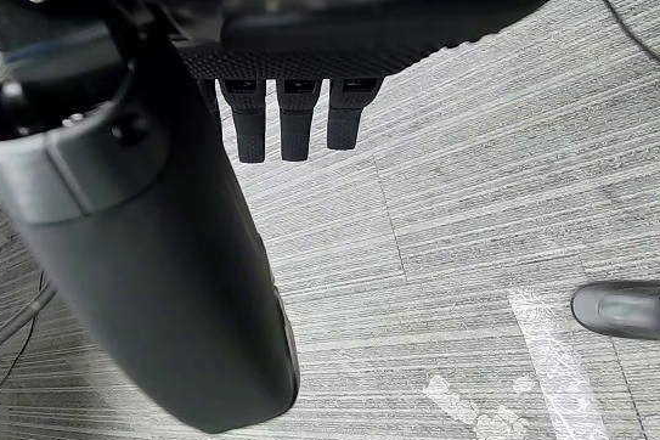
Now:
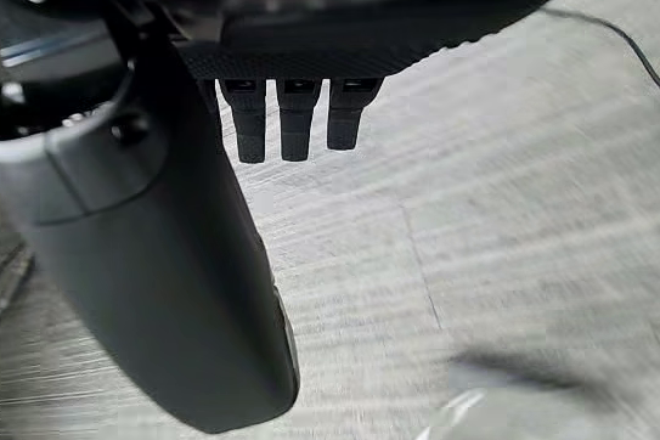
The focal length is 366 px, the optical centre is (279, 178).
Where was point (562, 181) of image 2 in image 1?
[516, 148]
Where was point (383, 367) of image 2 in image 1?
[361, 314]
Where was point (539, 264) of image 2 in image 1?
[491, 224]
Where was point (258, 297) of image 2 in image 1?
on the gripper
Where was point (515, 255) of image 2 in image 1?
[472, 217]
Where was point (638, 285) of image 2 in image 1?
[578, 240]
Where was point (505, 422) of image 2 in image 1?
[457, 357]
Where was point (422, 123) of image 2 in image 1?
[397, 98]
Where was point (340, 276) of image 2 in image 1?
[327, 239]
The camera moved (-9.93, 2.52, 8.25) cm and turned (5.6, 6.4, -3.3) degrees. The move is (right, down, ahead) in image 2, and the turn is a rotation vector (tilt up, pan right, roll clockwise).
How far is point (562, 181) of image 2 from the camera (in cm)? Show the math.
In image 1: (516, 148)
Lens distortion: small
Without the rotation = (516, 148) rotated by (-5.6, -6.4, 3.3) degrees = (462, 196)
Disparity in x = 462 − 562 = -100 px
Pixels from centre = 462 − 279 = 183 px
Depth = (focal length × move right − pixels from centre × move ahead) ÷ disparity = (366 × (-9.93) − 183 × 8.25) ÷ (-100) = (-3634.38 − 1509.75) ÷ (-100) = -5144.13 ÷ (-100) = 51.4 cm
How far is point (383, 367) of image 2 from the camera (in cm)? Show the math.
In image 1: (361, 314)
Lens distortion: small
Without the rotation = (361, 314) rotated by (-5.6, -6.4, 3.3) degrees = (312, 357)
Disparity in x = 312 − 383 = -71 px
Pixels from centre = 312 − 279 = 33 px
Depth = (focal length × move right − pixels from centre × move ahead) ÷ disparity = (366 × (-9.93) − 33 × 8.25) ÷ (-71) = (-3634.38 − 272.25) ÷ (-71) = -3906.63 ÷ (-71) = 55.0 cm
